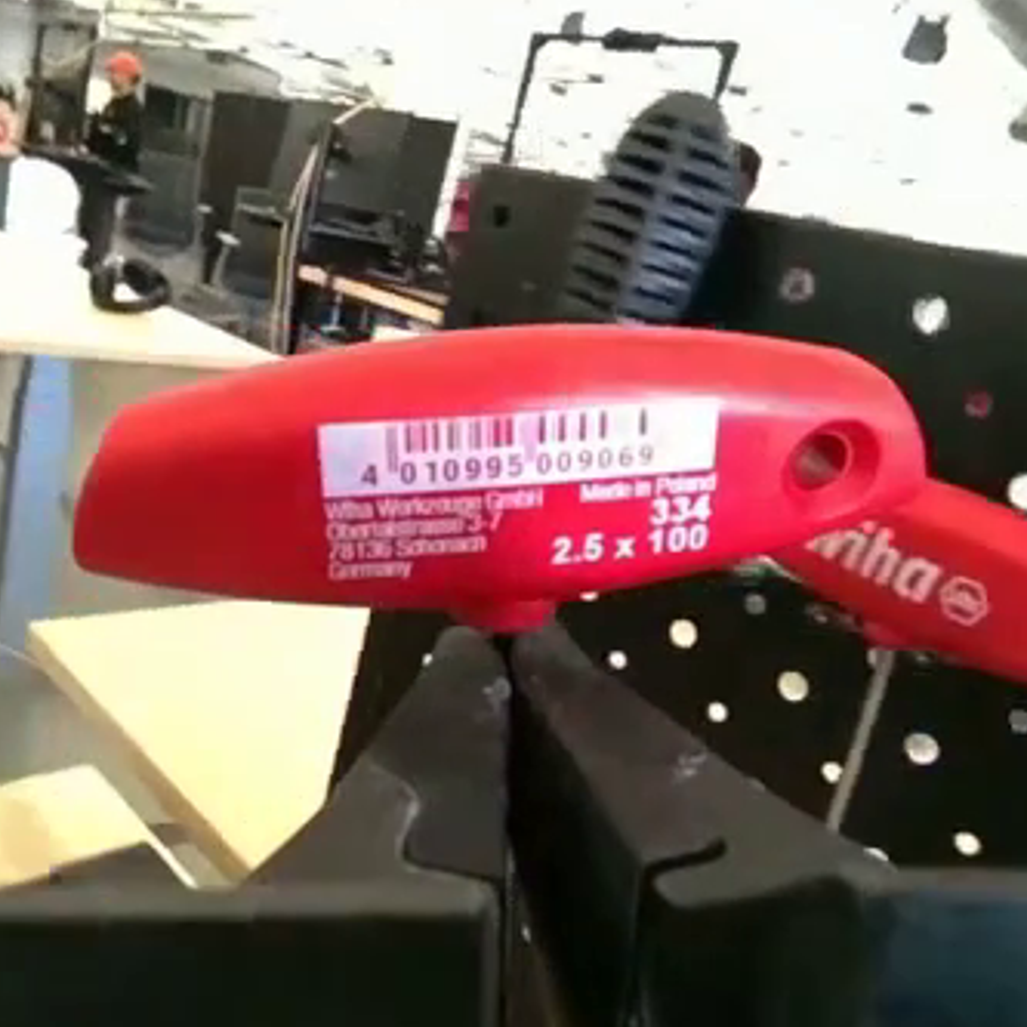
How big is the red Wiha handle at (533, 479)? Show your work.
Real span ≈ 7.5 cm
Opposite edges: (87, 479), (920, 479)
Apparent span = 920 − 87 = 833 px
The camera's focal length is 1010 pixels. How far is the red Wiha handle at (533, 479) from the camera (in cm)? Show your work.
Distance from the camera = focal length × real span / apparent span = 1010 × 7.5 / 833 = 9.1 cm
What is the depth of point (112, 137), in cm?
491.6
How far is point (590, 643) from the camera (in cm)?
23.0
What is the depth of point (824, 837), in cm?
6.4
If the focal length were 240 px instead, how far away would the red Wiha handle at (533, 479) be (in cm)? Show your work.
Distance from the camera = focal length × real span / apparent span = 240 × 7.5 / 833 = 2.2 cm
